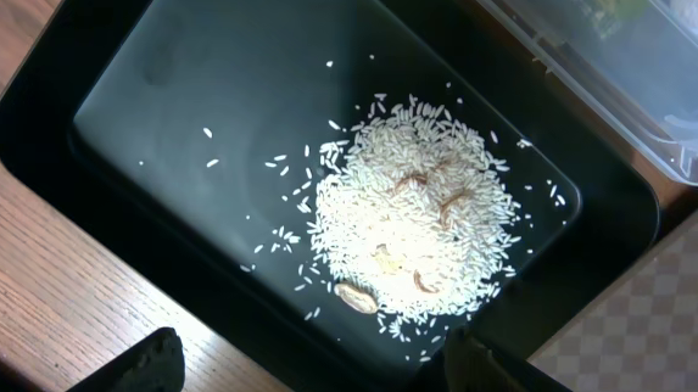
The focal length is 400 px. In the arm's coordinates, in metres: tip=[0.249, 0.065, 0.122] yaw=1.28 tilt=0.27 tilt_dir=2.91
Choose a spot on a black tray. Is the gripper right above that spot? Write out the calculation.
Black tray: pixel (217, 67)
Spot straight below the gripper: (313, 223)
Offset right in the picture ~ -0.051 m
Offset up in the picture ~ 0.084 m
Picture right, in the arm's axes = (cos(yaw), sin(yaw)) = (cos(1.28), sin(1.28)) = (0.287, 0.958)
Picture up, in the arm's axes = (-sin(yaw), cos(yaw)) = (-0.958, 0.287)
Move = offset right * picture right + offset up * picture up = -0.051 * (0.287, 0.958) + 0.084 * (-0.958, 0.287) = (-0.095, -0.025) m
Goal = tip + move = (0.249, 0.065) + (-0.095, -0.025) = (0.154, 0.040) m
Distance to move = sqrt((-0.095)**2 + (-0.025)**2) = 0.098 m
Lined up (within 0.02 m)? 0.098 >= 0.02, so no
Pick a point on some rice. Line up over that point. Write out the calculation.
Rice: pixel (414, 205)
Spot straight below the gripper: (313, 223)
Offset right in the picture ~ 0.055 m
Offset up in the picture ~ 0.013 m
Picture right, in the arm's axes = (cos(yaw), sin(yaw)) = (cos(1.28), sin(1.28)) = (0.287, 0.958)
Picture up, in the arm's axes = (-sin(yaw), cos(yaw)) = (-0.958, 0.287)
Move = offset right * picture right + offset up * picture up = 0.055 * (0.287, 0.958) + 0.013 * (-0.958, 0.287) = (0.003, 0.056) m
Goal = tip + move = (0.249, 0.065) + (0.003, 0.056) = (0.252, 0.121) m
Distance to move = sqrt(0.003**2 + 0.056**2) = 0.056 m
Already lined up (within 0.02 m)? 0.056 >= 0.02, so no
